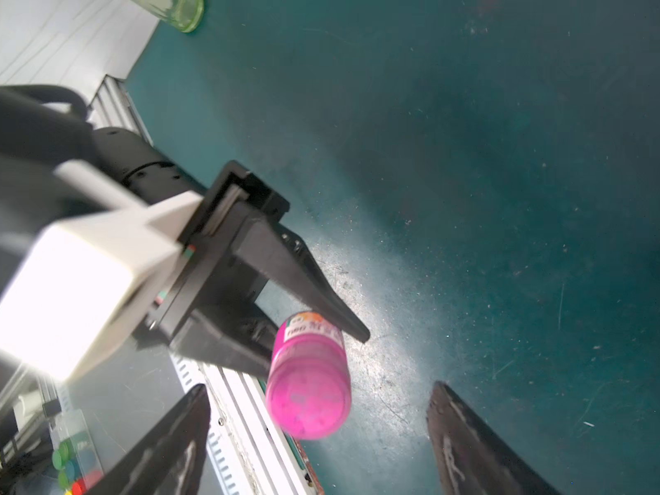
Query: I want to know how far point (482, 169) is from the camera. (Unit: centimetres)
Result: ~27.0 centimetres
Query: Compute the norm of the vector from the jar at (308, 377) to point (36, 67). (Unit: centimetres)
Result: ~64.9 centimetres
Query: In three-dimensional space, how far apart are point (49, 476) and point (144, 94)? (Unit: centimetres)
Result: ~77.7 centimetres
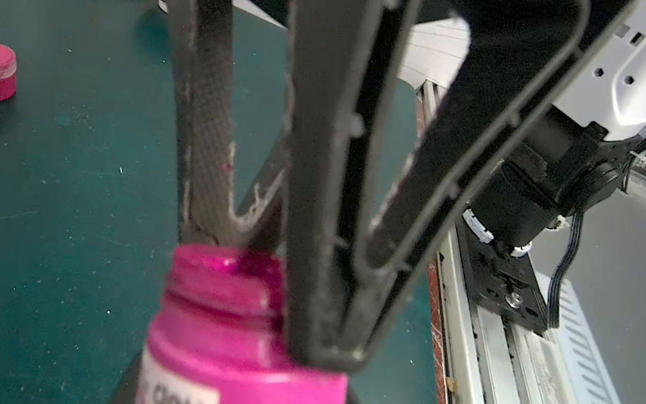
Query: I want to know how far point (425, 320) is from the camera. (Unit: centimetres)
Result: ~37.2 centimetres
Query: Compute the norm of the vector from point (57, 234) to point (18, 261). (Unit: centimetres)
Result: ~2.8 centimetres
Query: In three-dimensional space, how far apart are point (185, 92) and point (596, 40)? (Unit: centimetres)
Result: ~7.1 centimetres
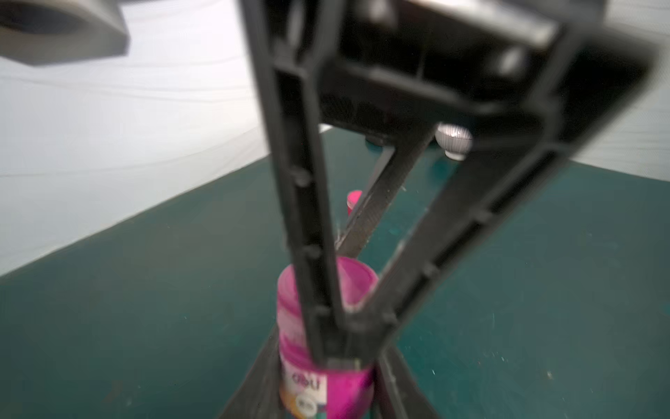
Query: I want to know how far point (528, 342) is from the camera. (Unit: centimetres)
Result: ~21.8 centimetres
Query: Compute the norm of the vector from the paint jar at (348, 392) to point (528, 342). (Unit: centimetres)
Result: ~24.1 centimetres
Query: In three-dimensional space, how far apart are point (202, 237) and point (460, 322)? (Unit: centimetres)
Result: ~35.8 centimetres
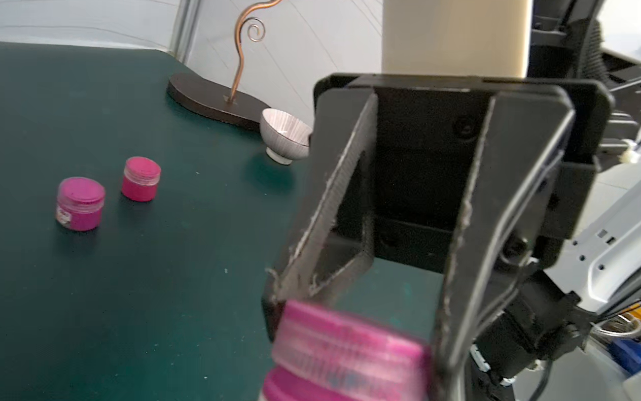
Query: I want to know how far point (81, 128) is from the camera. (Unit: centimetres)
Result: ~42.0 centimetres
Query: Compute the norm of the vector from point (106, 154) to point (81, 128). (Unit: centimetres)
Result: ~4.9 centimetres
Query: In three-dimensional space, how far apart are point (66, 391) and point (102, 160)? (Unit: centimetres)
Result: ~25.7 centimetres
